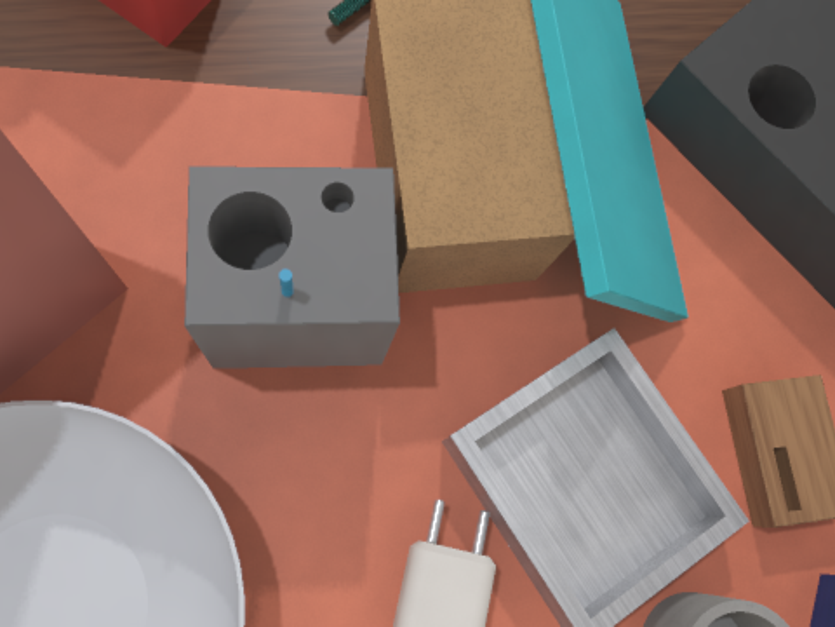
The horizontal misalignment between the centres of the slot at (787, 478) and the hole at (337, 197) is 21.4 centimetres.
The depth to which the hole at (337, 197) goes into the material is 1.5 centimetres.
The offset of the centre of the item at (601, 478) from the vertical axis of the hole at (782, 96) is 18.6 centimetres.
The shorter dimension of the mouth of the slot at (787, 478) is 0.6 centimetres.
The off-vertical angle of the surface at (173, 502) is 52 degrees.
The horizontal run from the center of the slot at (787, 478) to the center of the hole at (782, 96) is 16.4 centimetres.
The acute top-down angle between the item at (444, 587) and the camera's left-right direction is 77 degrees.
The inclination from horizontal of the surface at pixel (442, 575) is 0 degrees.
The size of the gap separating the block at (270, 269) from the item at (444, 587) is 6.1 centimetres.
